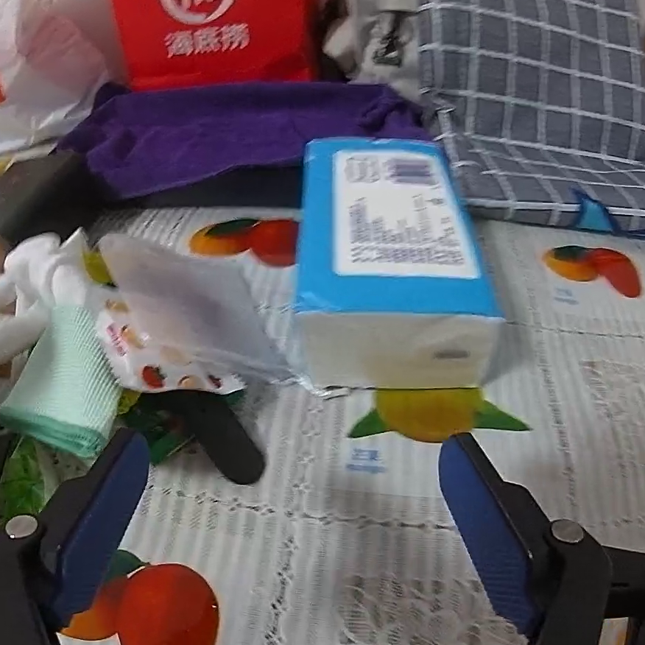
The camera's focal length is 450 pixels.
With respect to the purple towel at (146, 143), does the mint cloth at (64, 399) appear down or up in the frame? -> down
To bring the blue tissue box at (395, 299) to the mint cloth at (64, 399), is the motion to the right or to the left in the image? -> left
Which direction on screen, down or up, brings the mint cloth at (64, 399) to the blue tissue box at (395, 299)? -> up
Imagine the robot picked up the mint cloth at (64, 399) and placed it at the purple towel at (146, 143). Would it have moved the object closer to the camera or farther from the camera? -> farther
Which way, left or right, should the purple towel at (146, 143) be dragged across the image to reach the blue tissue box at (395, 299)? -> right
